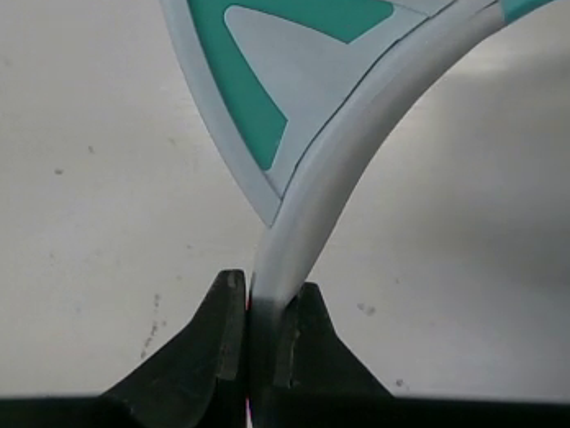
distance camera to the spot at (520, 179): 28.7 centimeters
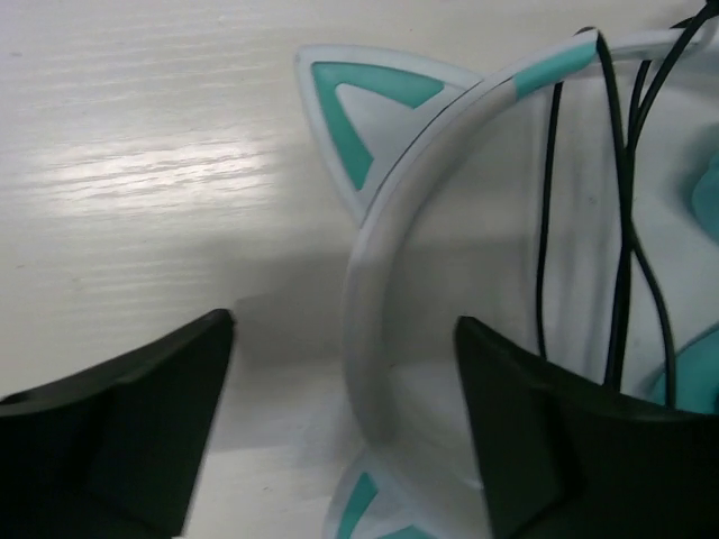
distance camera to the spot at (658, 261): 16.9 centimeters
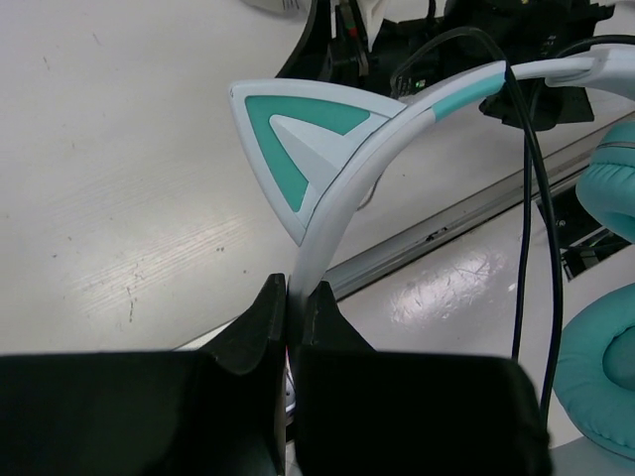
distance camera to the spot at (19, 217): 44.5 centimeters
